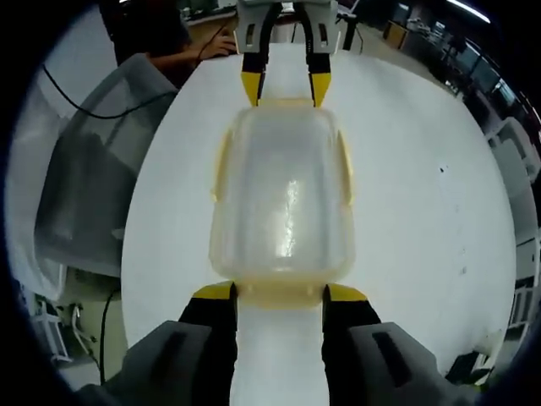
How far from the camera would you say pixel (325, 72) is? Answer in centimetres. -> 14.0 cm.
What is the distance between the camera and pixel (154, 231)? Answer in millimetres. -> 212 mm.
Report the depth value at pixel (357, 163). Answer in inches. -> 9.6 in.
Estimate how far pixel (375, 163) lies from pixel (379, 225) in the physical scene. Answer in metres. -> 0.099 m.
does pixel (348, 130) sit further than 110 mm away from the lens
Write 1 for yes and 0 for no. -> 1
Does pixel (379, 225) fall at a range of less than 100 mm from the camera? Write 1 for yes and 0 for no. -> 0
